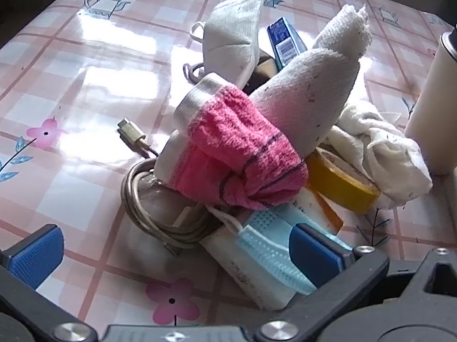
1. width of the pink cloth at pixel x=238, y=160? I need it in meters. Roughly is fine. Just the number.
0.07
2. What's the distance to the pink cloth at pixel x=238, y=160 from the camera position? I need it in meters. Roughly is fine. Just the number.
0.17
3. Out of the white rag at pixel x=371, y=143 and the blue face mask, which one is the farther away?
white rag
